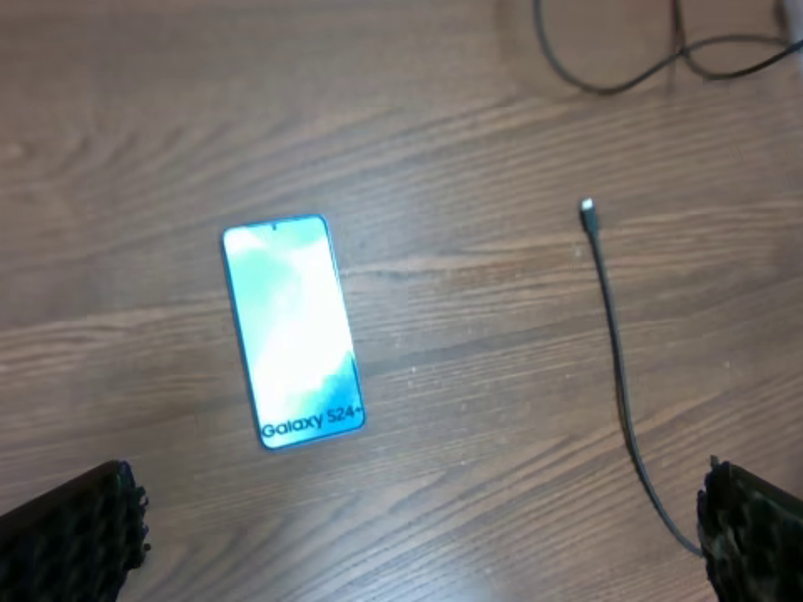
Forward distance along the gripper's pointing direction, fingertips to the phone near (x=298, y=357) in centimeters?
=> I'd say 26 centimetres.
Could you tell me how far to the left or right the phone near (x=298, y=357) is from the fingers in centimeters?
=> 8 centimetres to the left, roughly.
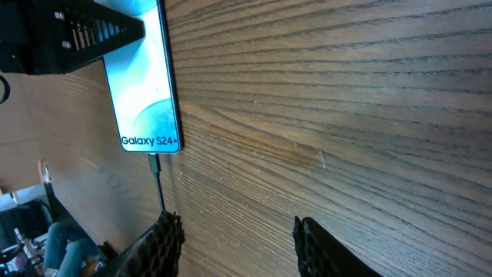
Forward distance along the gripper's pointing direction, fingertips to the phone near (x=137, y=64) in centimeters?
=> I'd say 19 centimetres.
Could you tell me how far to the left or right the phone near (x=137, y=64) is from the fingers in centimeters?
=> 11 centimetres to the left, roughly.
